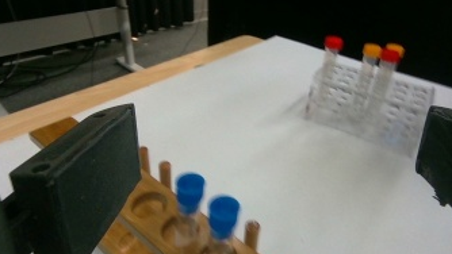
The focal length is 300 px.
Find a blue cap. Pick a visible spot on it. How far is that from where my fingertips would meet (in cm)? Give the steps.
Where the fingertips would meet: at (275, 125), depth: about 11.4 cm
Blue cap: at (190, 181), depth: about 16.2 cm
Ahead = object depth - fingertip depth = 16.2 - 11.4 = 4.8 cm
Right of the fingertips: about -4.3 cm
Down from the fingertips: about 3.4 cm
Total distance = sqrt(ahead^2 + right^2 + down^2) = sqrt(4.8^2 + (-4.3)^2 + 3.4^2) = 7.3 cm
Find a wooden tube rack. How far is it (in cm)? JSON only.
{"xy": [122, 247], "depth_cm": 23.7}
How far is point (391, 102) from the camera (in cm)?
37.4
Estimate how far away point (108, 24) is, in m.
1.74
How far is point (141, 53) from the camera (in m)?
2.15
